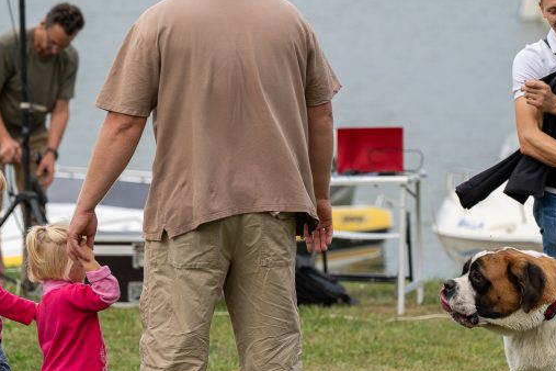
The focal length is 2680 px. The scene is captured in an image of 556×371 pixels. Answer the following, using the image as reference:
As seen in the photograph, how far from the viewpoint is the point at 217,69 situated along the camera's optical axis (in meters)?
9.10

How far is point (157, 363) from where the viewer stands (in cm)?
942

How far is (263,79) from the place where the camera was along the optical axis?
30.3 ft

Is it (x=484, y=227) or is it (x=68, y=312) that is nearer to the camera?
(x=68, y=312)

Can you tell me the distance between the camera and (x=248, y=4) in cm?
922

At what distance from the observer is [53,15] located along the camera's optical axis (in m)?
19.6

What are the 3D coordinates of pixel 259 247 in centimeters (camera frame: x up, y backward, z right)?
(-22, -940, -7)

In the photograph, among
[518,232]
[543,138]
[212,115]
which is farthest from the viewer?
[518,232]

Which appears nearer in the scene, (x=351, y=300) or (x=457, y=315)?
(x=457, y=315)

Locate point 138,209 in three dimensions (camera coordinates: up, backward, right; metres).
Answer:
(-0.25, -28.50, -1.48)

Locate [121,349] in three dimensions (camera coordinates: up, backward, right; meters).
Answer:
(-1.06, -17.27, -1.01)

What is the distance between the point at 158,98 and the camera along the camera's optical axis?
9295 mm

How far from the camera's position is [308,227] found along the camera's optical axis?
9.86 meters

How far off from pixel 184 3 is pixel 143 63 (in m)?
0.25

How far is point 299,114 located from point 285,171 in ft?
0.81

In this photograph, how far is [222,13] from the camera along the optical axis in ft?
30.1

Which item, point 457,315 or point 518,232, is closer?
point 457,315

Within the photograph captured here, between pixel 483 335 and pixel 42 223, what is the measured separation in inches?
134

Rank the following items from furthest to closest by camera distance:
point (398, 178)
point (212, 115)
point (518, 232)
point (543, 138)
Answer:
point (518, 232)
point (398, 178)
point (543, 138)
point (212, 115)

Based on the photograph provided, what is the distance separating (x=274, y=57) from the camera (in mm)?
9237

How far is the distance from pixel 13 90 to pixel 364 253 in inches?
619

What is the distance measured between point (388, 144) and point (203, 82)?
436 inches

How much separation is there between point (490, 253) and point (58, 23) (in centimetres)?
992
